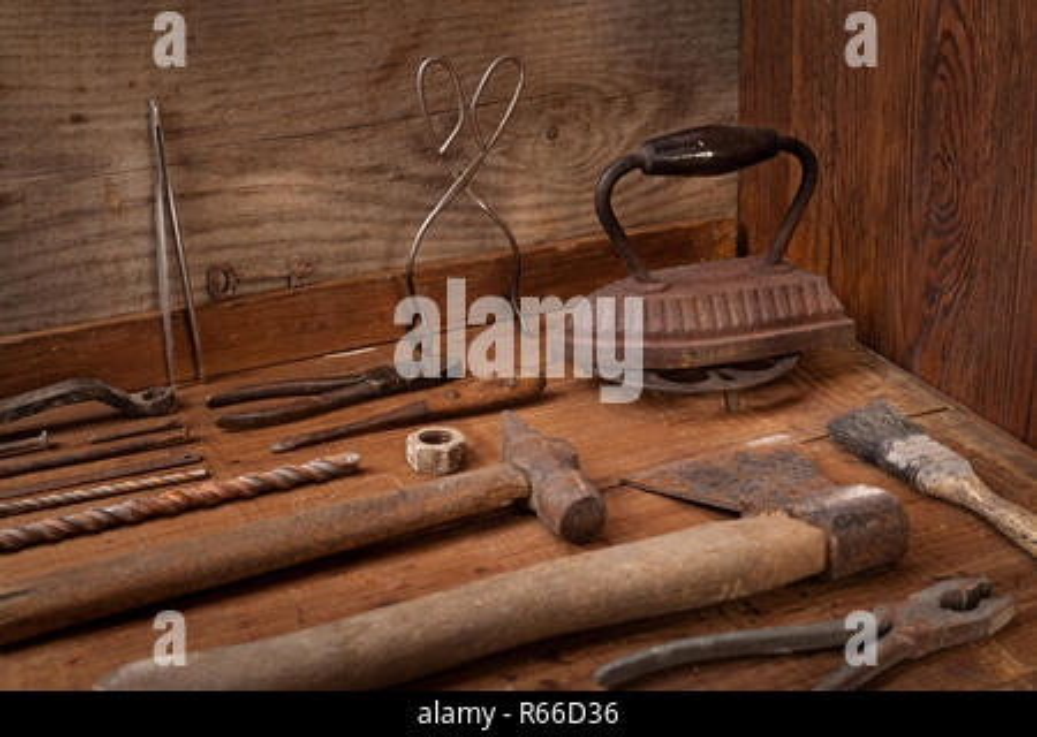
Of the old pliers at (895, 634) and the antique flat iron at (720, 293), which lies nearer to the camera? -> old pliers
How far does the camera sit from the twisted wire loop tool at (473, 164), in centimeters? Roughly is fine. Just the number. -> 105
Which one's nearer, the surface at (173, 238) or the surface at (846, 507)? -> surface at (846, 507)
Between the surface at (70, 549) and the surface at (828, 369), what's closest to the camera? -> surface at (70, 549)
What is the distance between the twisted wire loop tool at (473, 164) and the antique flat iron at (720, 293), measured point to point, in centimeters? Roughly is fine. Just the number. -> 16
